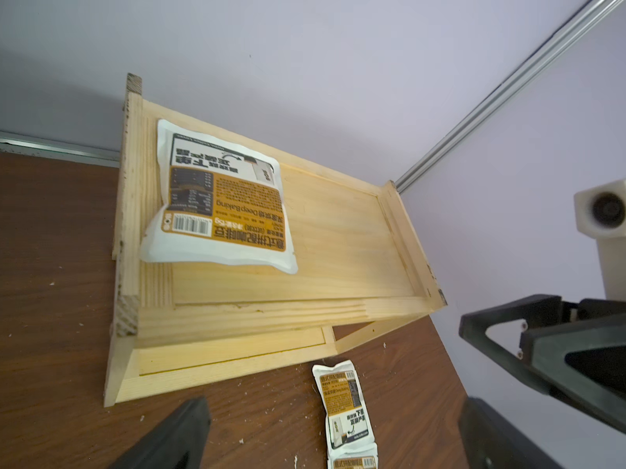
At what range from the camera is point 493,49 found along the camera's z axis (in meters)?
0.48

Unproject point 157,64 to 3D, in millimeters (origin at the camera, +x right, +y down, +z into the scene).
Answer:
(-192, -198, 351)

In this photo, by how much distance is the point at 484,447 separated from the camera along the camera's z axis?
0.07 meters

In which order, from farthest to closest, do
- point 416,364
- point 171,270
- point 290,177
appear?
point 416,364 > point 290,177 > point 171,270

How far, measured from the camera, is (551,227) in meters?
0.52

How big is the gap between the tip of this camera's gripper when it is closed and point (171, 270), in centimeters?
11.8

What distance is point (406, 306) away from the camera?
27.1 centimetres

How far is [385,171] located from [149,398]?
25.50 inches

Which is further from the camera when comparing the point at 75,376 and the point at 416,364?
the point at 416,364

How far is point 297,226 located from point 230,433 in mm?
259

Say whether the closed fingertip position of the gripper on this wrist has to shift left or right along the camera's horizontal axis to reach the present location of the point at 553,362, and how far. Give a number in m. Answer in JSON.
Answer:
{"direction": "right", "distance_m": 0.108}

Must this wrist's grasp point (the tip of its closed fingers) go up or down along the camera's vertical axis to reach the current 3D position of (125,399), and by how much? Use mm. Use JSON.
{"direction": "down", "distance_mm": 100}

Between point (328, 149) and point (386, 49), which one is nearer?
point (386, 49)

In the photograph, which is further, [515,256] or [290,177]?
[515,256]

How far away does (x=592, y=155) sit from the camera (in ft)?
1.56

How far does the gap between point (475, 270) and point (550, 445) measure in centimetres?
36.4

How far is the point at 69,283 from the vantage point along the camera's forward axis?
30.9 cm

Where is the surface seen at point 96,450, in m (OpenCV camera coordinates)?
(-0.206, 0.193, 0.254)

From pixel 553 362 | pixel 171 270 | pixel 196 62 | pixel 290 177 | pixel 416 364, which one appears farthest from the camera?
pixel 416 364

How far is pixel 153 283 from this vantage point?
0.498 ft

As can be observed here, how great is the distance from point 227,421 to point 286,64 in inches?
17.95

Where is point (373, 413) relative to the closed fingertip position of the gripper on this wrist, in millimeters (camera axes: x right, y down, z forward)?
(101, 236, 344)

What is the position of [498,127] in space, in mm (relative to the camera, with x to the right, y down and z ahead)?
(432, -230, 595)

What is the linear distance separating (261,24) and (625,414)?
44.8 centimetres

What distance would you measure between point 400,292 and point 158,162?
9.60 inches

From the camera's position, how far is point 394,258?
308 mm

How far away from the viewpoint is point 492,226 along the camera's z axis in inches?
23.69
